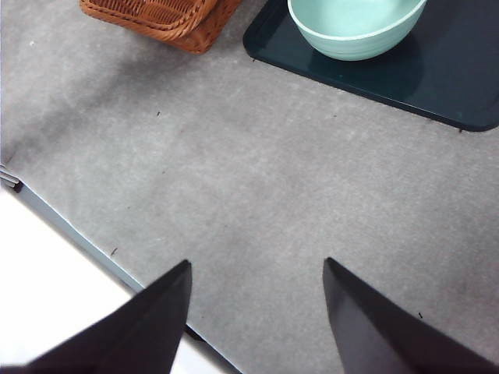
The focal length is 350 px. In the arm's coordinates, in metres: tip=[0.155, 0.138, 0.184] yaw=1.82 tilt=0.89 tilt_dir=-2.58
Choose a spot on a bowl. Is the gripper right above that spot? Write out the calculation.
Bowl: pixel (354, 27)
Going straight down, the gripper lands at: (334, 319)
Offset right in the image ≈ 0.047 m
Offset up in the image ≈ 0.272 m
Image right, in the arm's axes = (cos(yaw), sin(yaw)) = (cos(1.82), sin(1.82)) = (-0.247, 0.969)
Image up, in the arm's axes = (-sin(yaw), cos(yaw)) = (-0.969, -0.247)
Move = offset right × image right + offset up × image up = 0.047 × (-0.247, 0.969) + 0.272 × (-0.969, -0.247) = (-0.275, -0.022) m
New position = tip + move = (0.155, 0.138) + (-0.275, -0.022) = (-0.120, 0.116) m
Distance to move = √((-0.275)² + (-0.022)²) = 0.276 m
Lined up (within 0.02 m)? 0.276 ≥ 0.02, so no
